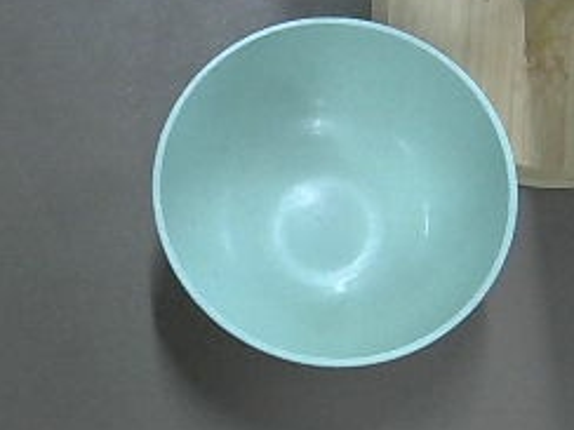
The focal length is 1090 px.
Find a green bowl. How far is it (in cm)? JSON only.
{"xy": [335, 163], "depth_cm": 44.9}
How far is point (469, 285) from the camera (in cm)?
40.3
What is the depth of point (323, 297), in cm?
43.9
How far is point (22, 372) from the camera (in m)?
0.445
